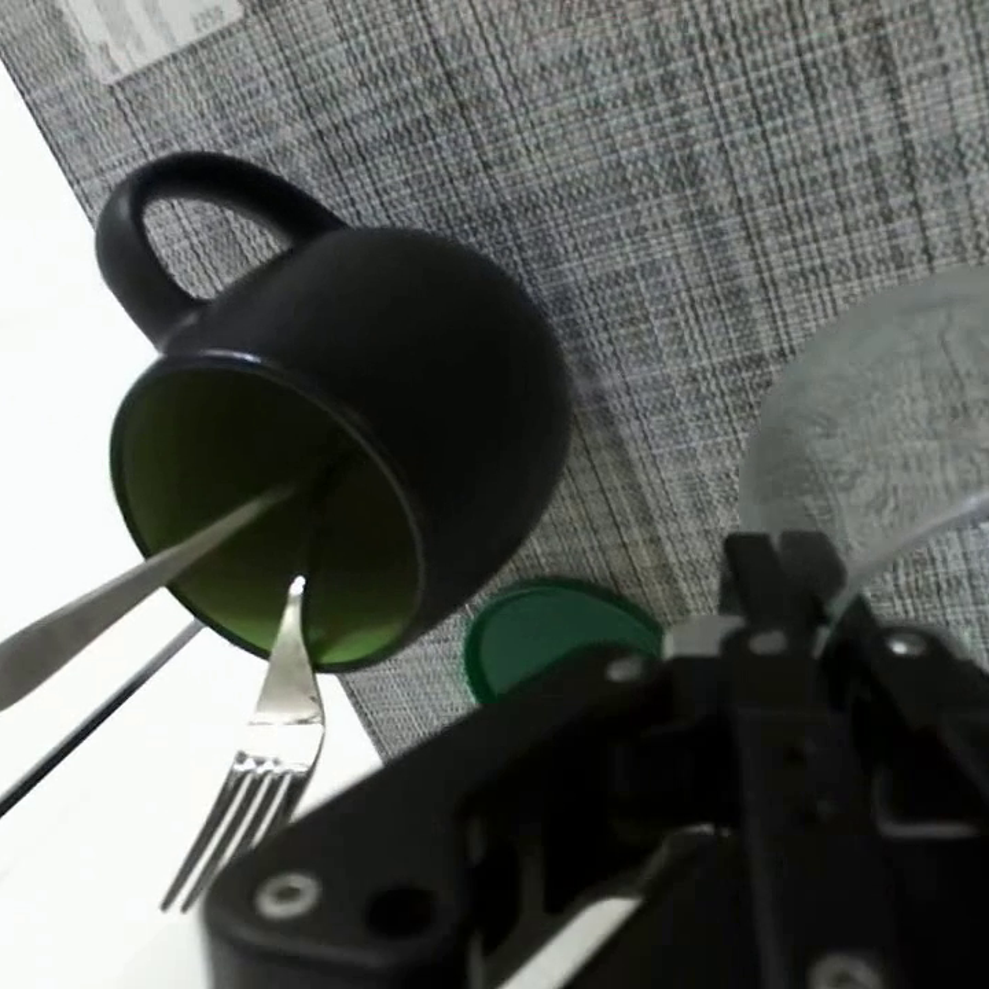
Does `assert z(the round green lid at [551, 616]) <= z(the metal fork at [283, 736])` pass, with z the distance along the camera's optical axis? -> No.
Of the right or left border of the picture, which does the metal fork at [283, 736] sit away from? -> Right.
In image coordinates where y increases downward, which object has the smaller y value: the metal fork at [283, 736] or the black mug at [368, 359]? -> The black mug.
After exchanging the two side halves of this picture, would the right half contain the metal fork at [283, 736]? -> Yes.
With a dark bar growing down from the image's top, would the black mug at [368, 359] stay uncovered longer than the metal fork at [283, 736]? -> No.
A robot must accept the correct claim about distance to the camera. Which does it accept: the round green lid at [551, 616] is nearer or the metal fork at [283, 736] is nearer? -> The metal fork is nearer.
